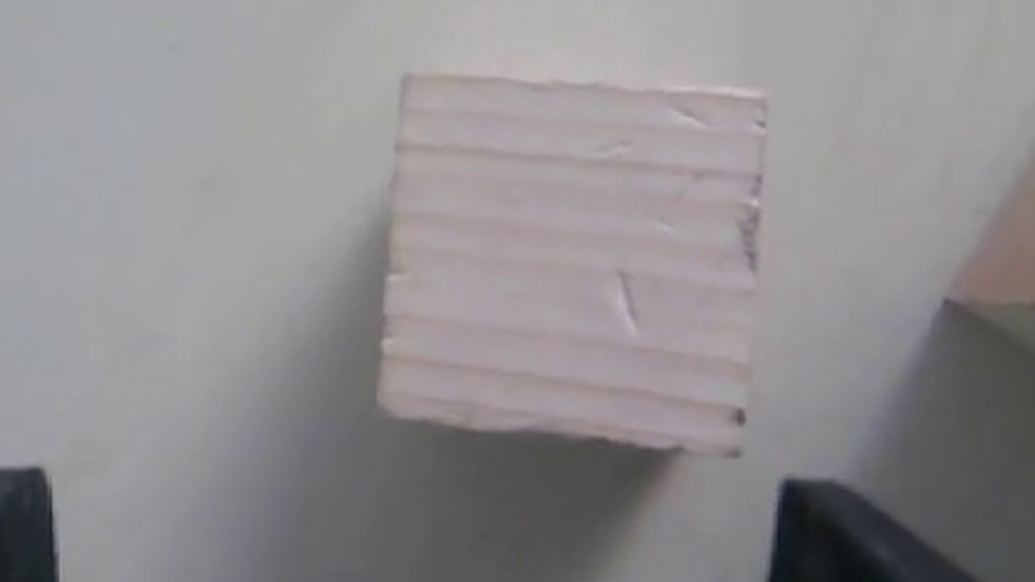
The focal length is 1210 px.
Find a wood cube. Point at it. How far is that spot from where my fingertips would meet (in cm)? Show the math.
Where the fingertips would meet: pixel (428, 564), depth ≈ 12.0 cm
Wood cube: pixel (573, 268), depth ≈ 16.4 cm
Forward = object depth - fingertip depth = 16.4 - 12.0 = 4.4 cm
Right of the fingertips ≈ 2.0 cm
Down from the fingertips ≈ -2.8 cm
Distance = √(forward² + right² + down²) = √(4.4² + 2.0² + (-2.8)²) = 5.6 cm
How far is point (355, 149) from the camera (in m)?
0.220
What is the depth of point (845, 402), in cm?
20.7
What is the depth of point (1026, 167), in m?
0.204
